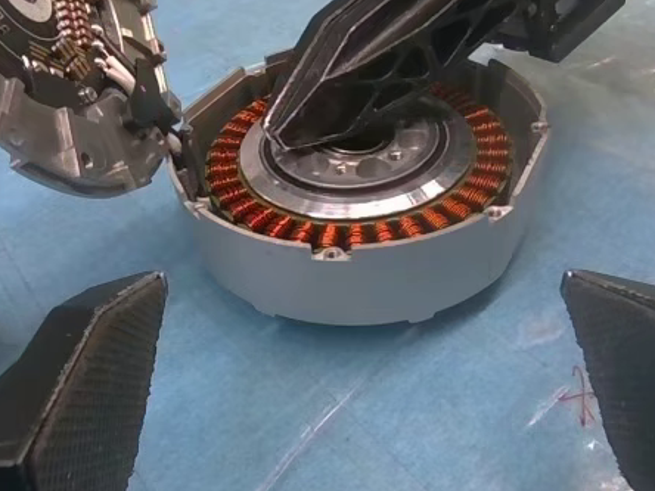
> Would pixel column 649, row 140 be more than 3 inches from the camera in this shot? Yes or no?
Yes.
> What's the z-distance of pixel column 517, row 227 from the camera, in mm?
The depth is 143 millimetres.
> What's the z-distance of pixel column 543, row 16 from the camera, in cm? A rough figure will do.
Estimated at 15 centimetres.
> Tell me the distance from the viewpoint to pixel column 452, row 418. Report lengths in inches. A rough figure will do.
The depth is 5 inches.
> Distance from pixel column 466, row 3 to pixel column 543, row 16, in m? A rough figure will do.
My estimate is 0.03 metres.
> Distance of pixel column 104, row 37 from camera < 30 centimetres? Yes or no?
Yes.
